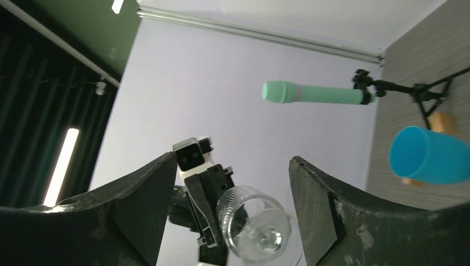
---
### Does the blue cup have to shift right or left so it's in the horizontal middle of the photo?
left

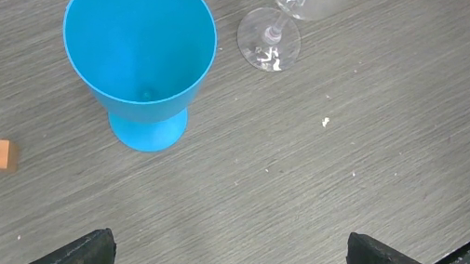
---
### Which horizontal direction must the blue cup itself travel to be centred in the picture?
right

